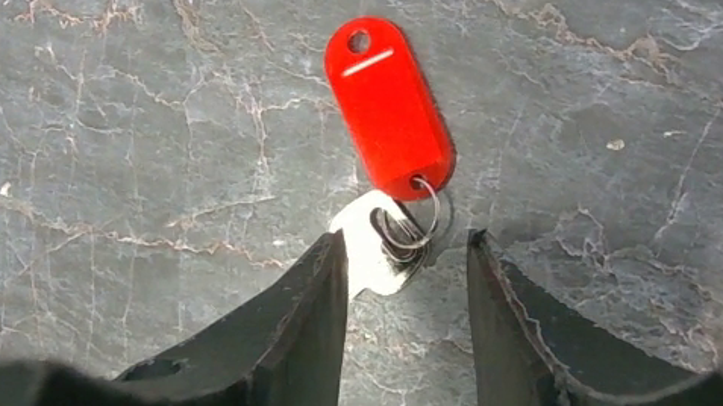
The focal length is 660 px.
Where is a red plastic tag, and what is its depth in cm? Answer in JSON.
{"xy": [375, 71], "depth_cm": 16.5}
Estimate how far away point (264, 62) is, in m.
0.18
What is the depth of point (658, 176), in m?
0.15
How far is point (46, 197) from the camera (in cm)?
20.5
